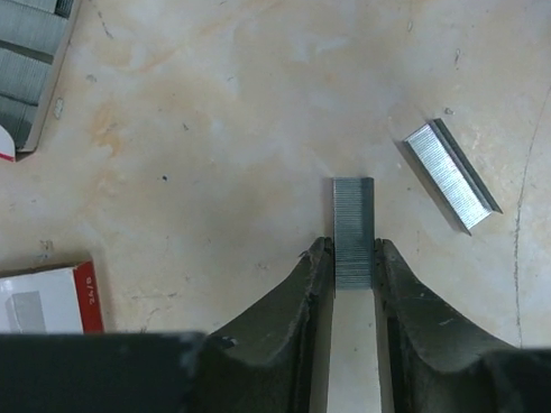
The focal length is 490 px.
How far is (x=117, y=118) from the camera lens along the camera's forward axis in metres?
0.15

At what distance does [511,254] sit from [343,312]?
0.06m

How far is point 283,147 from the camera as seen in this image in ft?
0.50

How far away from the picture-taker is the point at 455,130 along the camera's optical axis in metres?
0.15

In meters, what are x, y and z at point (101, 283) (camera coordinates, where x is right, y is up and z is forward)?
(-0.052, -0.023, 0.159)

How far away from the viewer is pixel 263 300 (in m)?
0.10

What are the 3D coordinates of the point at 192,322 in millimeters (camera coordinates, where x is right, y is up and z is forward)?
(-25, -36, 159)

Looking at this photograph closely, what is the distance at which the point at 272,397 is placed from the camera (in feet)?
0.16

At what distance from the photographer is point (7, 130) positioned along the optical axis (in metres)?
0.15

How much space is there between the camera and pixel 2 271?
160mm

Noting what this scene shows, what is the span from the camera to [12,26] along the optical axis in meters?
0.15

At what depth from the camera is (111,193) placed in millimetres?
156

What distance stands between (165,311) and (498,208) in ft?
0.36

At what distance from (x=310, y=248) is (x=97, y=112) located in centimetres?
7.6

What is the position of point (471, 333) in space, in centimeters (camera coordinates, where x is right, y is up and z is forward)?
(3.2, -2.1, 7.6)

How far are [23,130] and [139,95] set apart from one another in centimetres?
3.2

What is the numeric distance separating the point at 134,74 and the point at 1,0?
0.04 metres

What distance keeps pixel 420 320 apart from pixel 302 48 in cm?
9.5
